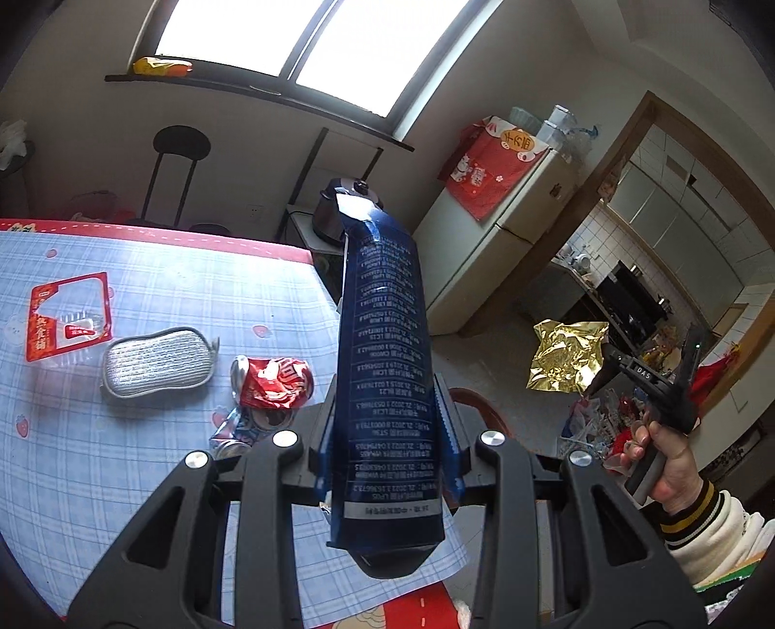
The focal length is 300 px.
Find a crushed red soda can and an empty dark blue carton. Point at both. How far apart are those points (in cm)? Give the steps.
Crushed red soda can: at (274, 381), depth ≈ 34.6 cm
Empty dark blue carton: at (383, 339), depth ≈ 10.6 cm
Gap in the image plane ≈ 16.0 cm
Depth gap = 34.6 − 10.6 = 24.0 cm
Total distance = √(gap in the image plane² + depth gap²) = √(16.0² + 24.0²) = 28.8 cm
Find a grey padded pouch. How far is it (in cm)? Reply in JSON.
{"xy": [157, 361], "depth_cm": 28.4}
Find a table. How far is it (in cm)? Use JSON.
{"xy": [146, 290], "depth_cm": 35.3}
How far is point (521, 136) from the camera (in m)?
1.256
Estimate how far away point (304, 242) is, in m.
1.246
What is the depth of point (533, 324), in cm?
320.2
